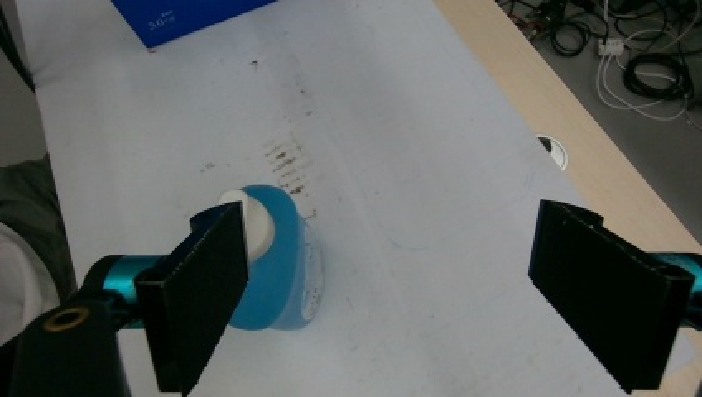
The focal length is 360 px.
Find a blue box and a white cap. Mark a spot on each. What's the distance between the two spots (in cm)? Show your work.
Blue box: at (161, 20), depth ≈ 42.9 cm
White cap: at (259, 227), depth ≈ 17.8 cm
Difference in the image plane ≈ 29.1 cm
Depth difference = 42.9 − 17.8 = 25.1 cm
Straight-line distance = √(difference in the image plane² + depth difference²) = √(29.1² + 25.1²) = 38.4 cm
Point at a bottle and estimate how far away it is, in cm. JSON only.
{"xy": [278, 303], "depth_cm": 20.2}
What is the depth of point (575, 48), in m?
1.241
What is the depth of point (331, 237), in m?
0.369
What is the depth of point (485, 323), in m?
0.338
